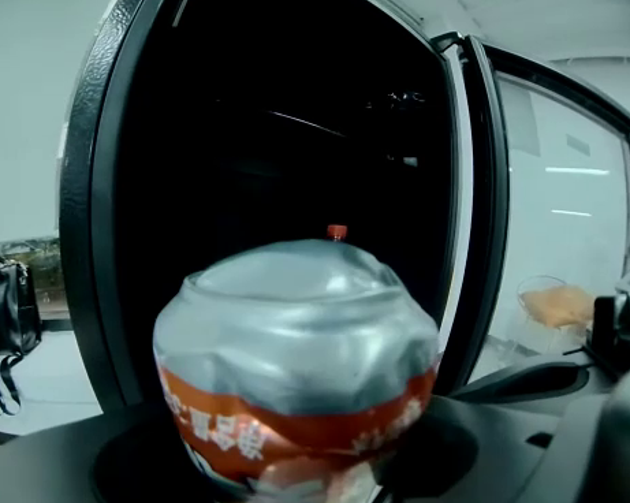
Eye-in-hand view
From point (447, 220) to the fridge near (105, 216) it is 0.316 meters.
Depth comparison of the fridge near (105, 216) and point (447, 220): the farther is point (447, 220).
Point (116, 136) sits 0.074 meters from the camera.
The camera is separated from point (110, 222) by 0.075 meters.
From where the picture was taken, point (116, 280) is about 0.078 meters away.
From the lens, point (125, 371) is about 0.079 meters away.
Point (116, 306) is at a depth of 0.077 meters.
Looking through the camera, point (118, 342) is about 0.077 meters away.
